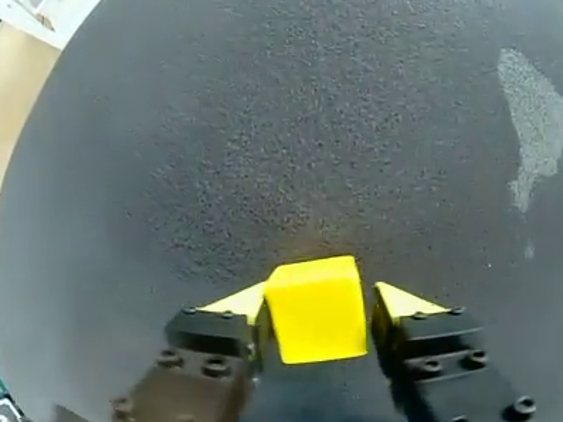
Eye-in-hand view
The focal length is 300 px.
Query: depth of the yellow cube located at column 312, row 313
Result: around 90 mm
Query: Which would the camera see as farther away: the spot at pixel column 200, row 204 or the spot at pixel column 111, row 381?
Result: the spot at pixel column 111, row 381
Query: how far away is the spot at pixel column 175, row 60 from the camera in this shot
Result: around 128 mm
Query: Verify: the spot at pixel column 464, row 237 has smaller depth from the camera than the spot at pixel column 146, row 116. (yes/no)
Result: yes
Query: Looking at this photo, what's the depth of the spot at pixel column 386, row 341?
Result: around 83 mm
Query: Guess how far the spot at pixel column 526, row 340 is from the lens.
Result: around 102 mm
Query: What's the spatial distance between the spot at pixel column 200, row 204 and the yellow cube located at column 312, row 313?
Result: around 68 mm
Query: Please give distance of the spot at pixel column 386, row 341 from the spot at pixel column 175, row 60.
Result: around 150 mm
